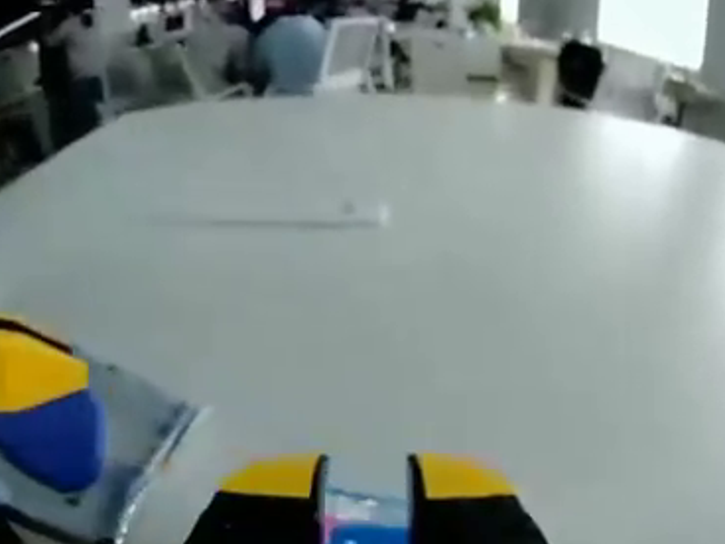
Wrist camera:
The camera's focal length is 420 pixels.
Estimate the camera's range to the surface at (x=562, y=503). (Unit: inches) about 6.9 in
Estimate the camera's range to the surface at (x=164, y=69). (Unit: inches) about 80.3 in
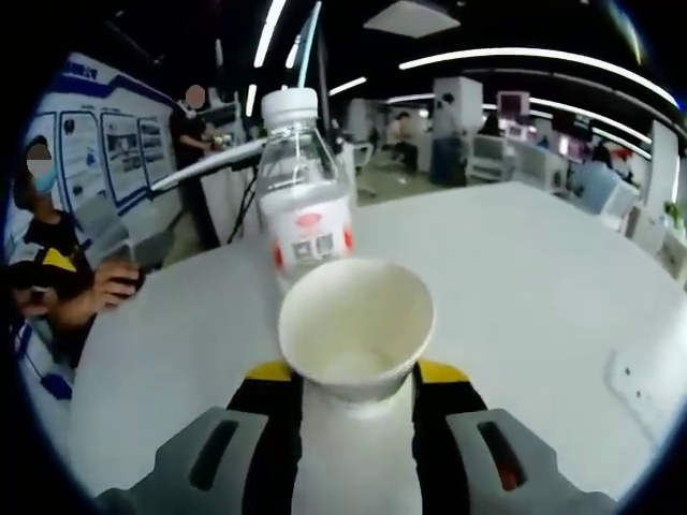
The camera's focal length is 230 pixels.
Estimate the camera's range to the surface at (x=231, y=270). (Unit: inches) about 10.6 in
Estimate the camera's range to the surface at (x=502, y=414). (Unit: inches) about 1.9 in
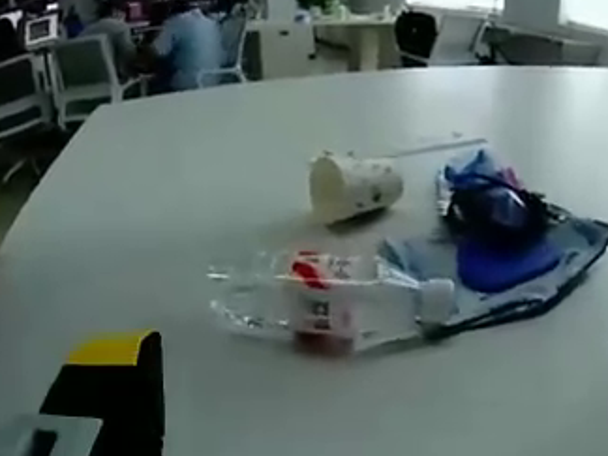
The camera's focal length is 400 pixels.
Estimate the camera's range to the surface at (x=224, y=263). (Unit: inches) about 14.7 in
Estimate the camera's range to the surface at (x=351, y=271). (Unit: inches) about 10.5 in
